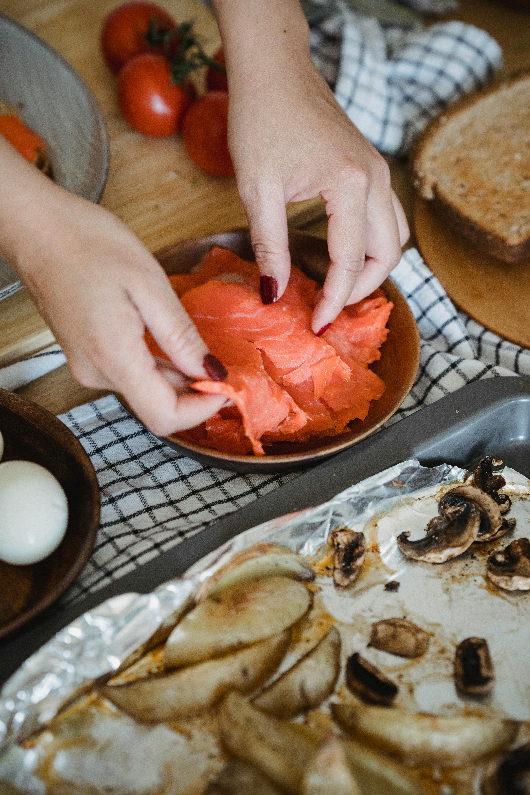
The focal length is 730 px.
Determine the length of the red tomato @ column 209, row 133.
Approx. 6.6 centimetres.
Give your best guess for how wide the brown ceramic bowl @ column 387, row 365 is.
Approx. 17.1 centimetres.
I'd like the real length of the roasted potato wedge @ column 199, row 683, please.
Approx. 7.6 centimetres.
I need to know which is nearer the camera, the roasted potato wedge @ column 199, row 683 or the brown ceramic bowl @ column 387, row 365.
The roasted potato wedge.
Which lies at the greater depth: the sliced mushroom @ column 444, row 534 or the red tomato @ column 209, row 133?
The red tomato.
